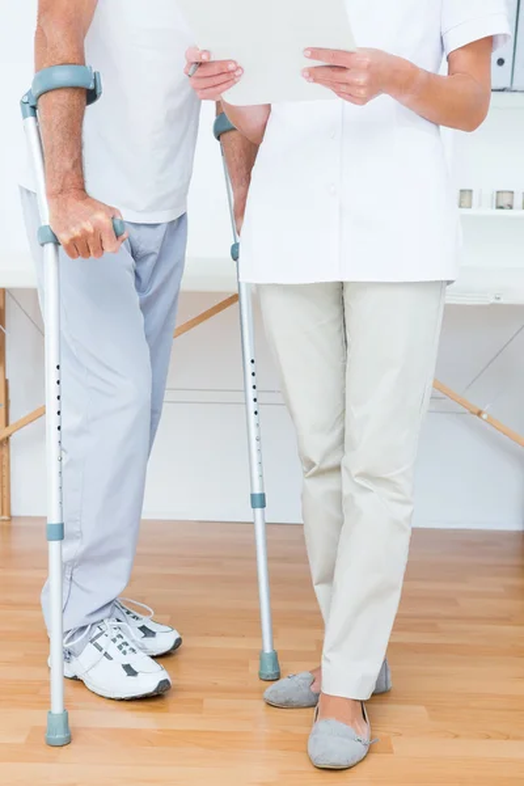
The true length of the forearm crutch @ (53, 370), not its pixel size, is 1.1 meters.
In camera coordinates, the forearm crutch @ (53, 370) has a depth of 2.5 meters.
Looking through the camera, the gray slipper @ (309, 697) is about 2.6 meters away.
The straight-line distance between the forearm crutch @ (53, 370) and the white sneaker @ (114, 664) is 0.6 meters.
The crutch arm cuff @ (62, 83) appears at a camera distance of 2.4 meters.
